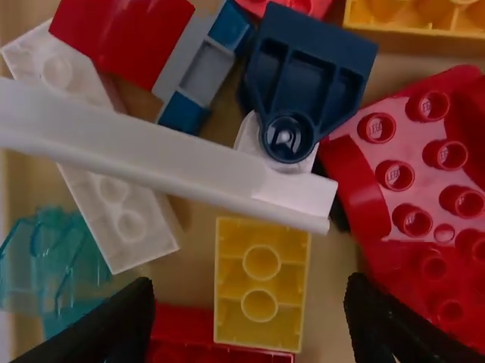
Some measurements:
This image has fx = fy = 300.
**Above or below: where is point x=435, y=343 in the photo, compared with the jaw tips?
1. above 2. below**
2

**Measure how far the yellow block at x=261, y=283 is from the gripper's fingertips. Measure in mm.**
11mm

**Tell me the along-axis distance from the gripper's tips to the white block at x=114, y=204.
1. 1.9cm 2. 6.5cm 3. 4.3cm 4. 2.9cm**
4

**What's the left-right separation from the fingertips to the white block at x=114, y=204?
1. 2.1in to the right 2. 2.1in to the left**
2

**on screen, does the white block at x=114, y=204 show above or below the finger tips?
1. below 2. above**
2

